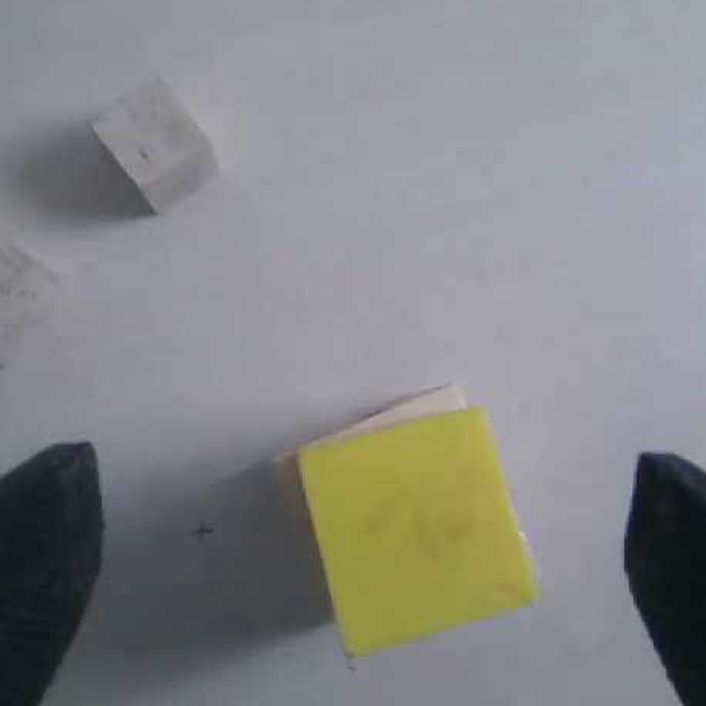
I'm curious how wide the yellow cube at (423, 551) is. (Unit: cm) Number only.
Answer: 5.8
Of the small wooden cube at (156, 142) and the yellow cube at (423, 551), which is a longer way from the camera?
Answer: small wooden cube
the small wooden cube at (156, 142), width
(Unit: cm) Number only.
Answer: 5.4
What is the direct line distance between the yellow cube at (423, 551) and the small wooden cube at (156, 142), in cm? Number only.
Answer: 21.5
